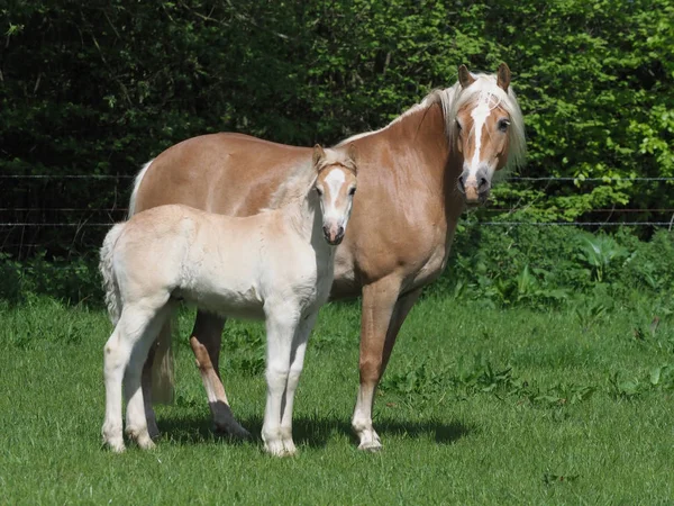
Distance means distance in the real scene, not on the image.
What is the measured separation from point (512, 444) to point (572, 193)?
1858 cm

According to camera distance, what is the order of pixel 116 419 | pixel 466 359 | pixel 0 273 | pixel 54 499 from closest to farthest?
pixel 54 499 < pixel 116 419 < pixel 466 359 < pixel 0 273

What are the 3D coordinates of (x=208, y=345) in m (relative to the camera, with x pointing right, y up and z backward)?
(-0.88, -0.63, -14.16)

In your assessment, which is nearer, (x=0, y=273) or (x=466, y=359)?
(x=466, y=359)

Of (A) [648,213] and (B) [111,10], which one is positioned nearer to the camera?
(B) [111,10]

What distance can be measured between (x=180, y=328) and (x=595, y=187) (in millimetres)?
12253

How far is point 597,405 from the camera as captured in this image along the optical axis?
585 inches

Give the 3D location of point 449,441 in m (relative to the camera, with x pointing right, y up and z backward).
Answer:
(0.71, -1.18, -13.09)

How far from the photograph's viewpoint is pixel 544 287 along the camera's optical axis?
2420cm

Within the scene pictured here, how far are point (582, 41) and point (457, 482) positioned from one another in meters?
19.6

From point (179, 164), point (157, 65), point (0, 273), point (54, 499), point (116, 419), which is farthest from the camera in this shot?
point (157, 65)

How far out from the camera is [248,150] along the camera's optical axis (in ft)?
47.5

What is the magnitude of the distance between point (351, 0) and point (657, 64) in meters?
6.15

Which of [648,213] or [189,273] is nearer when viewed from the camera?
[189,273]

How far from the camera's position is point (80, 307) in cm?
2187

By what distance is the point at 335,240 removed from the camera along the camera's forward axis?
10.8m

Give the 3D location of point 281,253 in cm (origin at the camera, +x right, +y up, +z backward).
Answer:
(-31, 0, -1174)

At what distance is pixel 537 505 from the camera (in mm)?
10023

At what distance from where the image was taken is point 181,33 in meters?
25.8

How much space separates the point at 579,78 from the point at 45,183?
324 inches

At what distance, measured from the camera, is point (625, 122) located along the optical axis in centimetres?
3078

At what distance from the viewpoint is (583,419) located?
555 inches

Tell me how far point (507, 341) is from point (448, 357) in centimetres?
170
